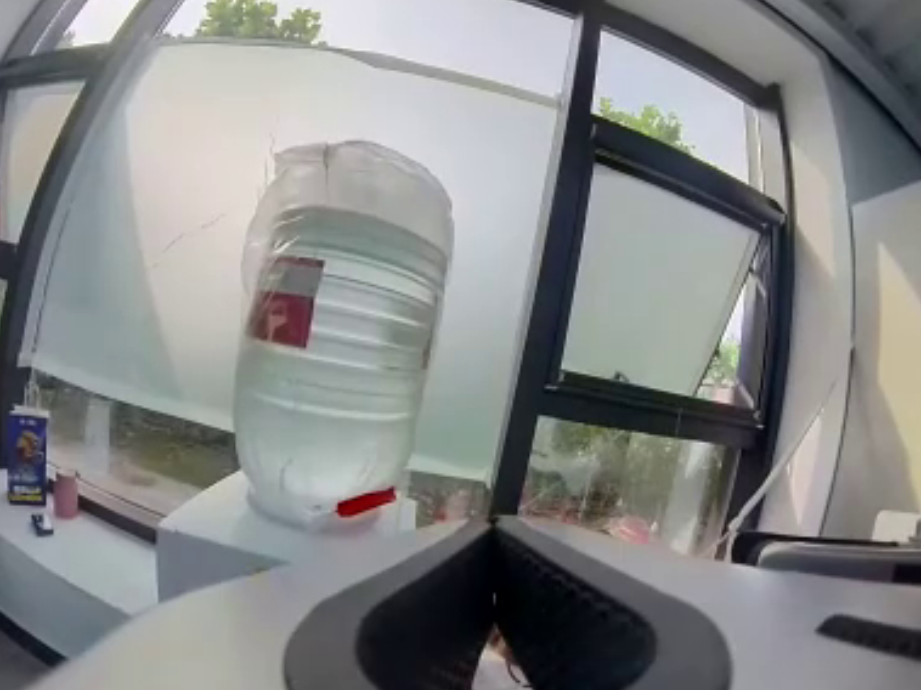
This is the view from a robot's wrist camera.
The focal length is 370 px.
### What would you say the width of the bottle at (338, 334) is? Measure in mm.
229 millimeters.

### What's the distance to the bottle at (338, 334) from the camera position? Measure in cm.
37.7 centimeters.

